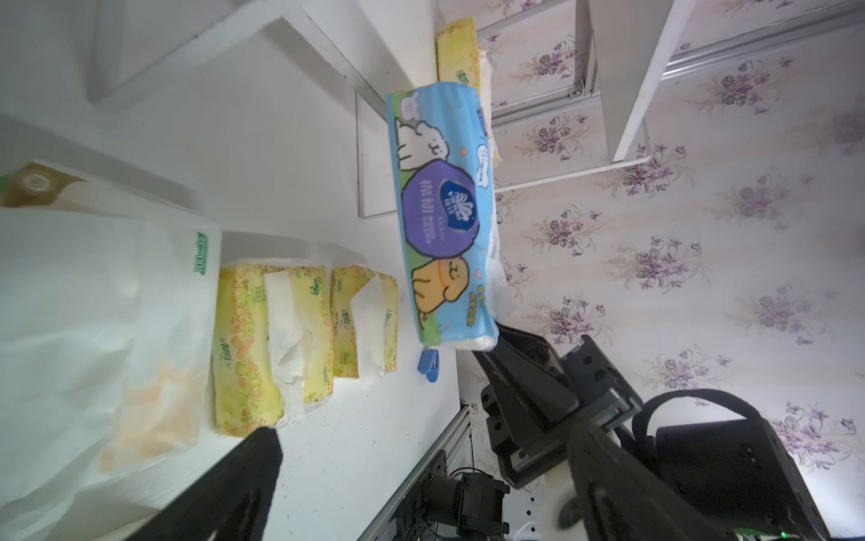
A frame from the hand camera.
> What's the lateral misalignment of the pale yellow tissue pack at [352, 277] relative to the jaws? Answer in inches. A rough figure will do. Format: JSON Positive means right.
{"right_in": -3}
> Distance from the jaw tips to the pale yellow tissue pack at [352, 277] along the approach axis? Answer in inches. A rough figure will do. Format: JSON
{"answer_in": 10}
